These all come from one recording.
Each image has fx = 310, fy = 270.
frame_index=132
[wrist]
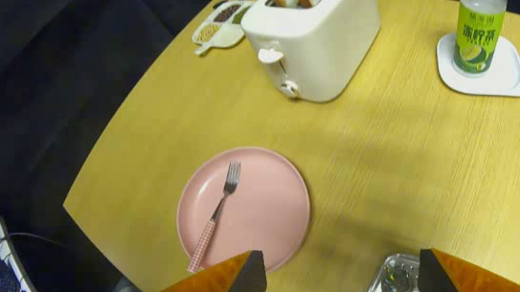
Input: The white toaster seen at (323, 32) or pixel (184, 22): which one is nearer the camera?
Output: The white toaster seen at (323, 32).
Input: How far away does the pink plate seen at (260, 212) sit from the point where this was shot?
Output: Around 411 millimetres.
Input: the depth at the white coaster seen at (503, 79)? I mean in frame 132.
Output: Around 349 millimetres.
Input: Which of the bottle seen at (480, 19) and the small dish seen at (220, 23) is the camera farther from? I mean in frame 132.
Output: The small dish.
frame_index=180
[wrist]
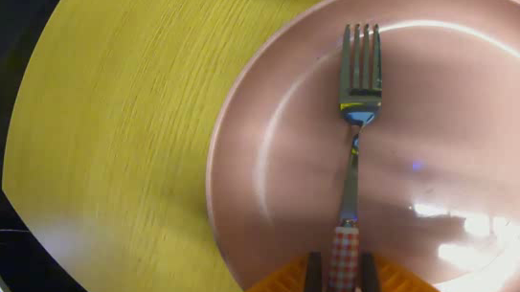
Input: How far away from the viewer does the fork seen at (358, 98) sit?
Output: Around 137 millimetres.
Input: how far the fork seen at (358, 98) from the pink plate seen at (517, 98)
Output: Around 81 millimetres.
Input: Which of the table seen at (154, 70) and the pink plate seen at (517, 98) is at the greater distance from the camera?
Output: The table.
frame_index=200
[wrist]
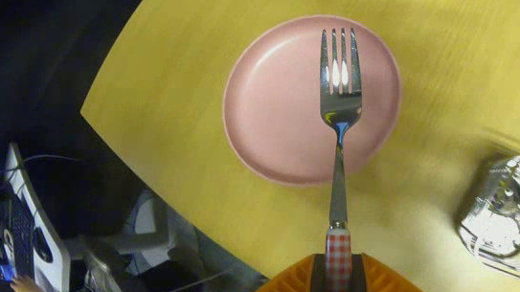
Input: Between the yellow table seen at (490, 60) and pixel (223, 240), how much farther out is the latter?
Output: Around 129 millimetres.
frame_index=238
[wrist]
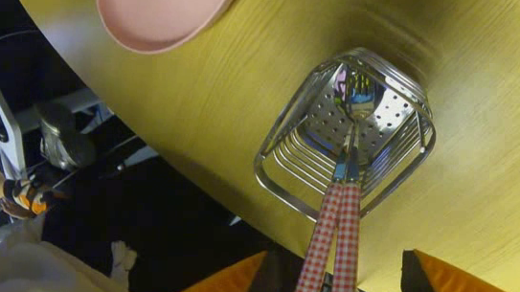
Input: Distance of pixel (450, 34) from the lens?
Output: Around 185 millimetres.
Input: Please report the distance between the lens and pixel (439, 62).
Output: Around 197 millimetres.
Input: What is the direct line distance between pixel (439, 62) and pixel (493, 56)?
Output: Around 43 millimetres.
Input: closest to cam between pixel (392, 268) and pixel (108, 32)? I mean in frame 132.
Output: Pixel (392, 268).
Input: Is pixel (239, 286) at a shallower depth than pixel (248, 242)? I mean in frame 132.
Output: Yes.
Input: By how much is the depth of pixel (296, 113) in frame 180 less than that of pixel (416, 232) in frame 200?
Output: 114 millimetres.
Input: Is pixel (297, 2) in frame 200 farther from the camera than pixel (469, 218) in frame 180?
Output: Yes.
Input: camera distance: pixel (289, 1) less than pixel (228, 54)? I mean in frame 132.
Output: Yes.
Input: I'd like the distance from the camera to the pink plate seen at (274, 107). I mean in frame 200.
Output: Around 354 millimetres.
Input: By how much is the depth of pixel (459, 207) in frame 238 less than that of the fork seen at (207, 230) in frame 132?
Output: 175 millimetres.
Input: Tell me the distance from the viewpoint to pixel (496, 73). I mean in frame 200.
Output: Around 248 millimetres.
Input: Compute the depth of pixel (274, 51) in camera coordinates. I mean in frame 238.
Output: Around 253 millimetres.
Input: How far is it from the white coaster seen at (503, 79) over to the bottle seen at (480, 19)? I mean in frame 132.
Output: Around 138 millimetres.
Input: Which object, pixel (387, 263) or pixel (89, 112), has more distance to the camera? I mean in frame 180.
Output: Pixel (89, 112).
